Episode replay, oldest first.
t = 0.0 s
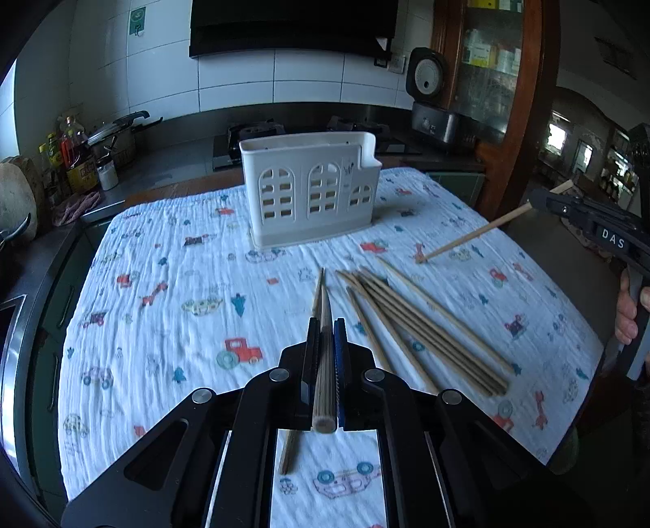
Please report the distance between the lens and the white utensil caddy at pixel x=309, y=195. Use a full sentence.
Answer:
Measured from the camera, the white utensil caddy at pixel x=309, y=195 is 31.9cm away.
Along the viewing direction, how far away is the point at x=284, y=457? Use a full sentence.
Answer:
In this image, the depth of the point at x=284, y=457 is roughly 15.6cm.
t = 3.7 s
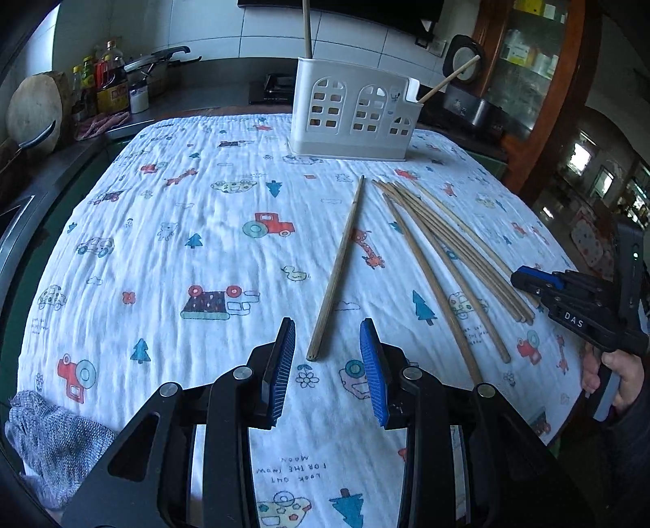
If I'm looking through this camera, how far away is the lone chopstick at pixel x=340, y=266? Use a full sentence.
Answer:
The lone chopstick at pixel x=340, y=266 sits 20.0cm from the camera.
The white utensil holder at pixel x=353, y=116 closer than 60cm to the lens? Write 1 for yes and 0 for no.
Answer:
1
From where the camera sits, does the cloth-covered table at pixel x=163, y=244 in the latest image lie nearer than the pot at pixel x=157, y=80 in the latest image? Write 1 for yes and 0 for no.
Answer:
1
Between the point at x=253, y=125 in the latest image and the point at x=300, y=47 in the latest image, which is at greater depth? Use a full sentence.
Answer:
Of the two, the point at x=253, y=125 in the latest image and the point at x=300, y=47 in the latest image, the farther is the point at x=300, y=47 in the latest image.
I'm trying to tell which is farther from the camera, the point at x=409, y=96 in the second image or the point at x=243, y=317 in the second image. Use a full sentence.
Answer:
When the point at x=409, y=96 in the second image and the point at x=243, y=317 in the second image are compared by camera distance, the farther is the point at x=409, y=96 in the second image.
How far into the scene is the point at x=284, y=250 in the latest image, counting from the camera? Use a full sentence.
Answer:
The range from the camera to the point at x=284, y=250 in the latest image is 20.6cm.
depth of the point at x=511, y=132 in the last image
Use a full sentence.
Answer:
From where the picture was taken, the point at x=511, y=132 in the last image is about 86.1cm away.
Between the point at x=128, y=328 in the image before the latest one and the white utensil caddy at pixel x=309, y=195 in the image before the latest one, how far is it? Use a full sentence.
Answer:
A string stretched from the white utensil caddy at pixel x=309, y=195 in the image before the latest one to the point at x=128, y=328 in the image before the latest one would measure 29.0cm.
